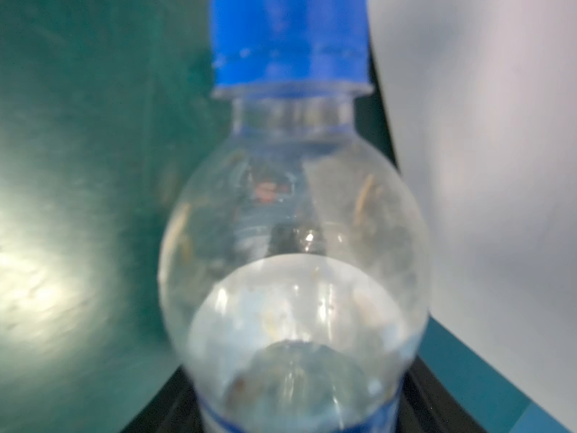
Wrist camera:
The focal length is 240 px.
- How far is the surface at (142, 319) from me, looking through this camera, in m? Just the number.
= 0.084
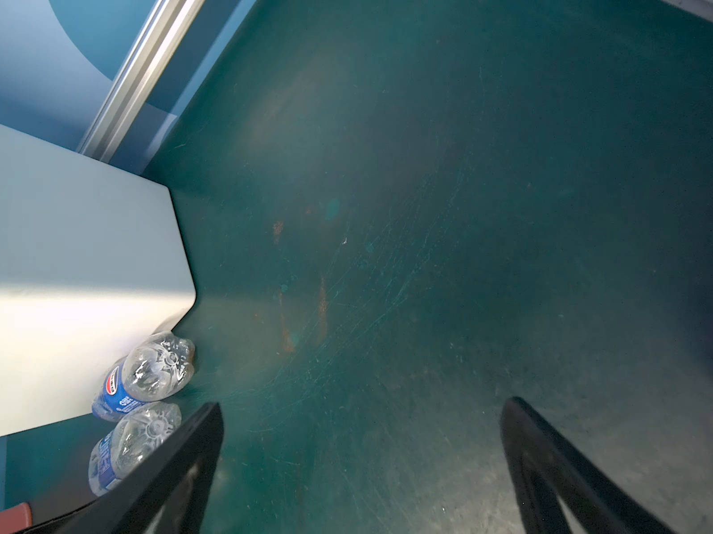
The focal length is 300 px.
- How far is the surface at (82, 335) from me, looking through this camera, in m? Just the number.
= 0.301
